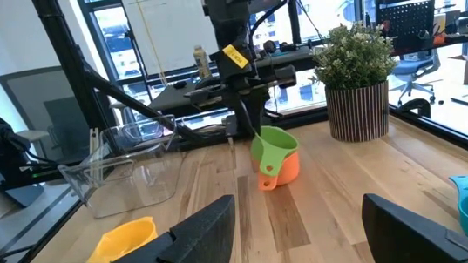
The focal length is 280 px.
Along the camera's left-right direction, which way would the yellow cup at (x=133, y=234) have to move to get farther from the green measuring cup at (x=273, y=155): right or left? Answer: Left
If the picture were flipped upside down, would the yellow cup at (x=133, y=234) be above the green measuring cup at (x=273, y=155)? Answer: Yes
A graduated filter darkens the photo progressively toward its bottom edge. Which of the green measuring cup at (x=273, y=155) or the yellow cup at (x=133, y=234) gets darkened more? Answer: The yellow cup
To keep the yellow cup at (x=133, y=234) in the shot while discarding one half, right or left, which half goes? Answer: Right
